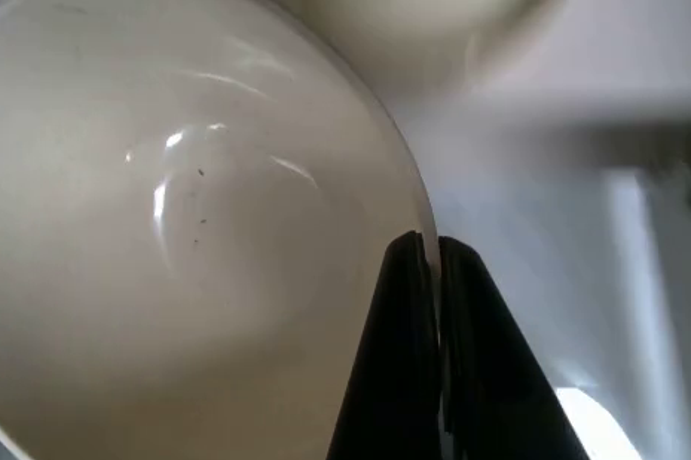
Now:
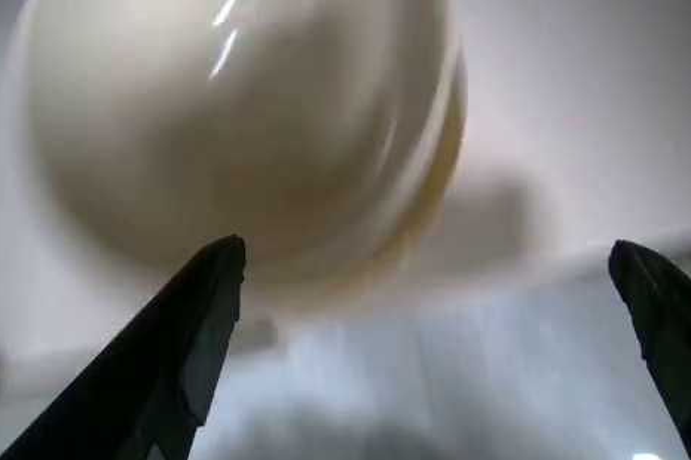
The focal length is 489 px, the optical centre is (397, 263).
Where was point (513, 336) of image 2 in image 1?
[499, 233]
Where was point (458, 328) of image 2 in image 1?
[449, 218]
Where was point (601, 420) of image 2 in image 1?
[560, 321]
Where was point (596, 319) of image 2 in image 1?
[578, 231]
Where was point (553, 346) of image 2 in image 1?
[533, 249]
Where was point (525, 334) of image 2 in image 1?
[510, 234]
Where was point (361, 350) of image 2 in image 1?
hidden
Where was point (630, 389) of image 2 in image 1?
[592, 298]
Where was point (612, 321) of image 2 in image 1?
[592, 235]
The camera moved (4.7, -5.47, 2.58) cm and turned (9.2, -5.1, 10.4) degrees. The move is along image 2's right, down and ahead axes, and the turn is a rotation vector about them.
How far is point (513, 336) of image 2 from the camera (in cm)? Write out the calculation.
Same point in image 1: (499, 233)
Lens distortion: small
With the camera's turn undone = (499, 233) rotated by (-9.2, 5.1, -10.4) degrees = (545, 289)
Disparity in y = 289 - 336 = -47 px
Pixels from centre = 289 - 263 = 26 px
Depth = (focal length · move down - pixels from centre · move ahead) / disparity = (489 · (-5.47) - 26 · 2.58) / (-47) = (-2674.83 - 67.08) / (-47) = -2741.91 / (-47) = 58.3 cm
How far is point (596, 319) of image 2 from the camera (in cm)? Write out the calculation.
Same point in image 1: (578, 231)
Lens distortion: small
With the camera's turn undone = (578, 231) rotated by (-9.2, 5.1, -10.4) degrees = (627, 272)
Disparity in y = 272 - 319 = -47 px
Pixels from centre = 272 - 263 = 9 px
Depth = (focal length · move down - pixels from centre · move ahead) / disparity = (489 · (-5.47) - 9 · 2.58) / (-47) = (-2674.83 - 23.22) / (-47) = -2698.05 / (-47) = 57.4 cm
